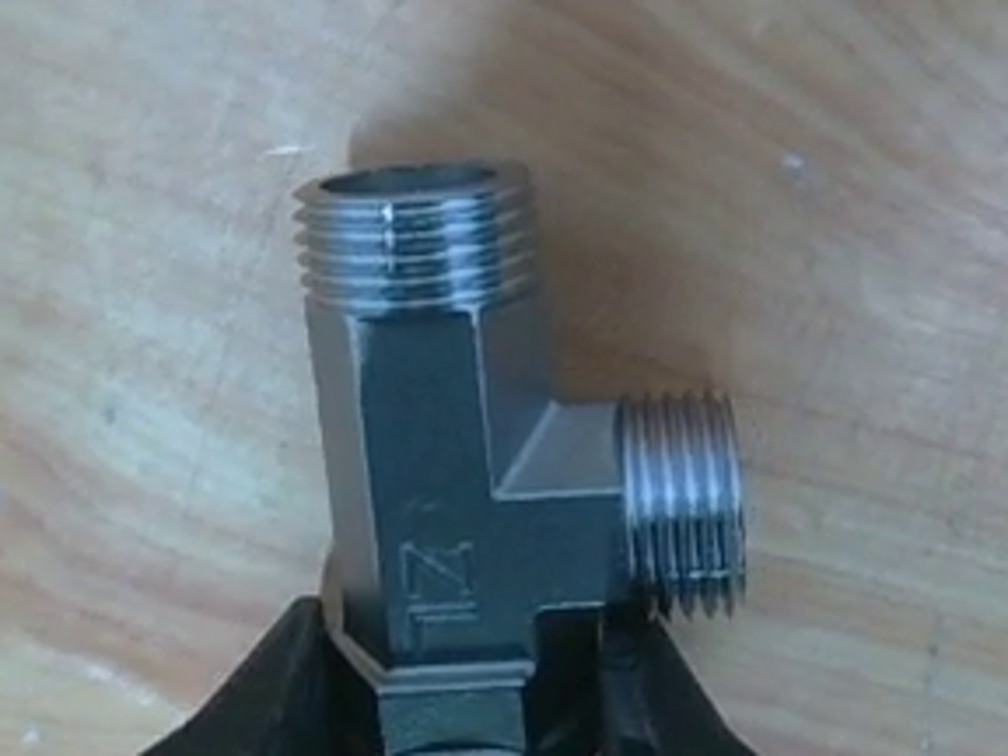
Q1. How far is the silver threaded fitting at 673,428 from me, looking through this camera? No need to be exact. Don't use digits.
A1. thirteen centimetres

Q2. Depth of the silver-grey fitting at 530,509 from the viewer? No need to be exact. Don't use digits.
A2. thirteen centimetres

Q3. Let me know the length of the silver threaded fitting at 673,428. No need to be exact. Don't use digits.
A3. two centimetres

